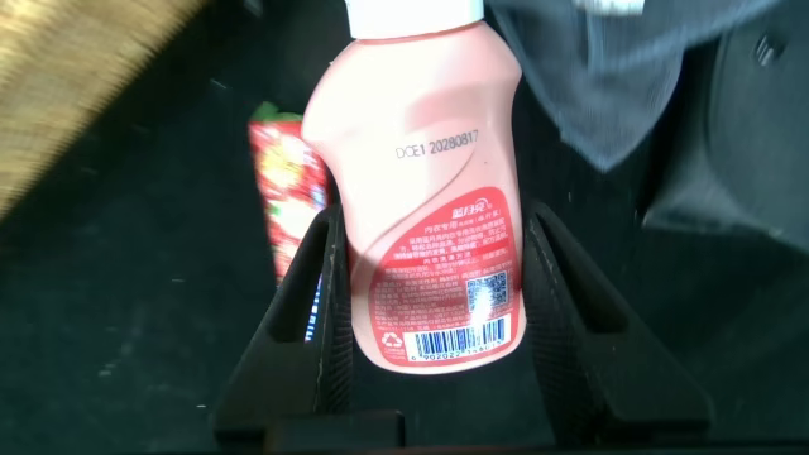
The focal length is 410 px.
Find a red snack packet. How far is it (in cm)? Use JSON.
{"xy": [281, 190], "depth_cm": 18.7}
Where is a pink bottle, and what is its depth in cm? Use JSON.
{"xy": [424, 190], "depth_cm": 9.1}
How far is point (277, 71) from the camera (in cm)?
18.7
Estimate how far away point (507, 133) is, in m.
0.10
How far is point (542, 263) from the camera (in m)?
0.10
